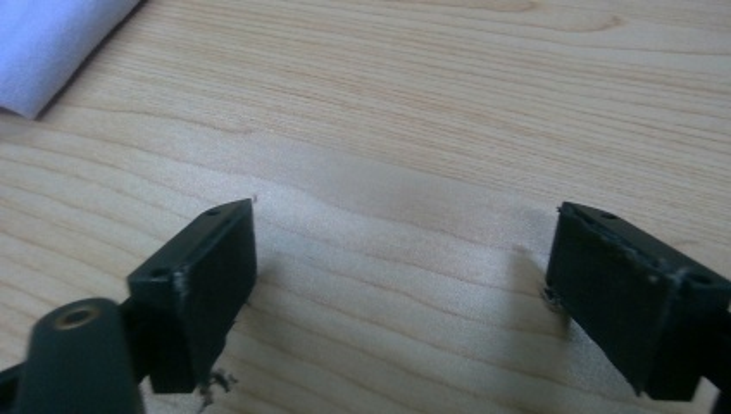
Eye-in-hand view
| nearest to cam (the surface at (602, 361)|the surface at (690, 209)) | The surface at (602, 361) |
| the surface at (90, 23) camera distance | 14 cm |
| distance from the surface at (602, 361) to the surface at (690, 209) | 6 cm |
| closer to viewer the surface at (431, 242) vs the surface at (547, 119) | The surface at (431, 242) |
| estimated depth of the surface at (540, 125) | 13 cm |
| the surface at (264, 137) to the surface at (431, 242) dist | 6 cm |
